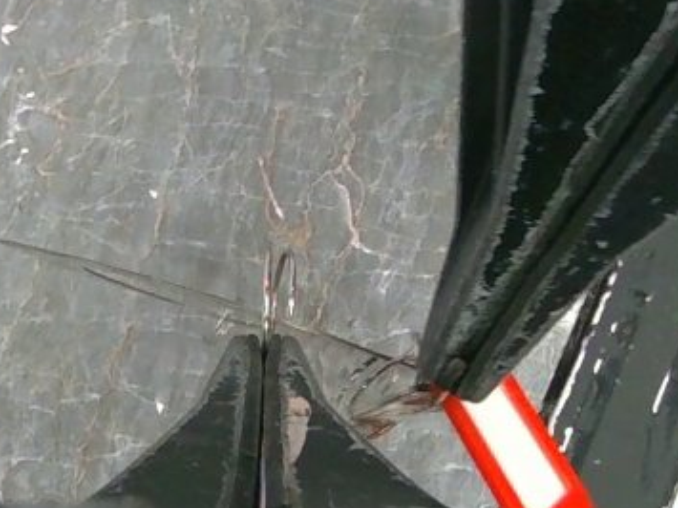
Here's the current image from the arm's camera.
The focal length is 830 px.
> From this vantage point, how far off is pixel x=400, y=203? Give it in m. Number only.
0.407
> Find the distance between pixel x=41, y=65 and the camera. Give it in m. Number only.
0.428
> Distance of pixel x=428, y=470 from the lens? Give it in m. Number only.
0.380
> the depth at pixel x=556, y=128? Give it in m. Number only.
0.108
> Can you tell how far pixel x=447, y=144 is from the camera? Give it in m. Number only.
0.413
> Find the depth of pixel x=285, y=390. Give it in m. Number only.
0.114
